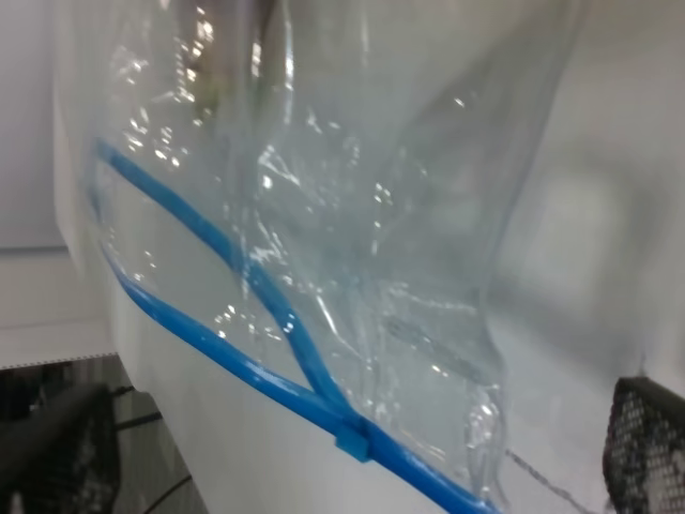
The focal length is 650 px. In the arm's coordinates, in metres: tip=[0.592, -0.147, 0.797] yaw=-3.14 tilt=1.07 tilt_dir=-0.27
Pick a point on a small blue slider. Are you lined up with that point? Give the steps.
Small blue slider: pixel (353, 441)
Spot straight below the gripper: (599, 363)
Error right in the image ≈ -0.047 m
Error up in the image ≈ -0.030 m
Image right, in the arm's axes = (cos(yaw), sin(yaw)) = (cos(-3.14), sin(-3.14)) = (-1.000, -0.002)
Image up, in the arm's axes = (-sin(yaw), cos(yaw)) = (0.002, -1.000)
Move = error right · image right + error up · image up = -0.047 · (-1.000, -0.002) + (-0.030) · (0.002, -1.000) = (0.047, 0.030) m
Goal = tip + move = (0.592, -0.147) + (0.047, 0.030) = (0.639, -0.117) m
Length of the move = √(0.047² + 0.030²) = 0.056 m
Lined up (within 0.02 m)? 0.056 ≥ 0.02, so no
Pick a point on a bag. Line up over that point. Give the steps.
Bag: pixel (353, 214)
Spot straight below the gripper: (599, 363)
Error right in the image ≈ -0.106 m
Error up in the image ≈ 0.026 m
Image right, in the arm's axes = (cos(yaw), sin(yaw)) = (cos(-3.14), sin(-3.14)) = (-1.000, -0.002)
Image up, in the arm's axes = (-sin(yaw), cos(yaw)) = (0.002, -1.000)
Move = error right · image right + error up · image up = -0.106 · (-1.000, -0.002) + 0.026 · (0.002, -1.000) = (0.106, -0.026) m
Goal = tip + move = (0.592, -0.147) + (0.106, -0.026) = (0.698, -0.173) m
Length of the move = √(0.106² + (-0.026)²) = 0.109 m
Lined up before the move (within 0.02 m)? 0.109 ≥ 0.02, so no
